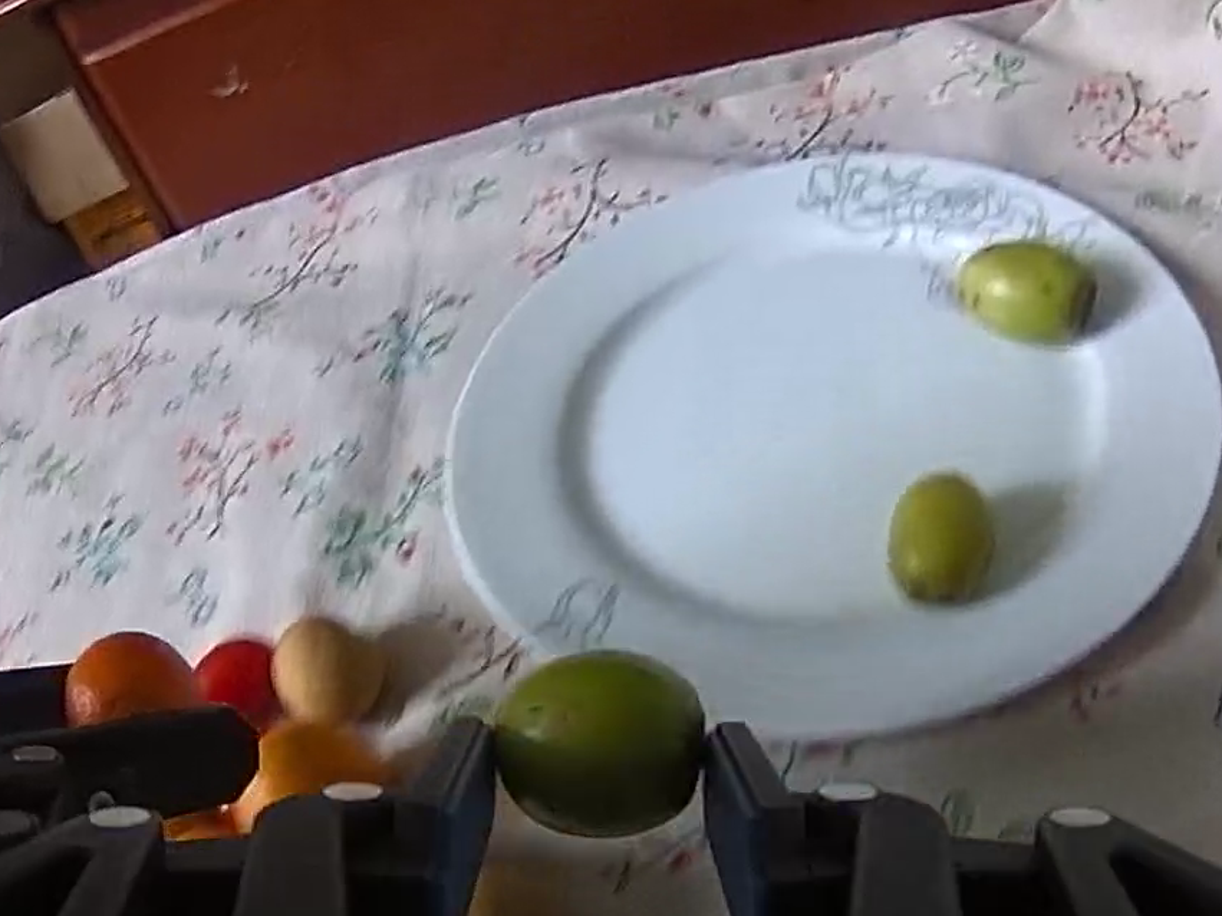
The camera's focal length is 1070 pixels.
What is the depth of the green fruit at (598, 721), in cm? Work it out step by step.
Real size ≈ 2.5 cm
Edge pixels: (589, 652), (614, 837)
Size in pixels = √((614 − 589)² + (837 − 652)²) = 187 px
Distance = focal length × real size ÷ size in pixels = 1070 × 2.5 ÷ 187 = 14.3 cm
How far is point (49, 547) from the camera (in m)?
0.350
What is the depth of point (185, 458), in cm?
35.8
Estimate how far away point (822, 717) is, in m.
0.212
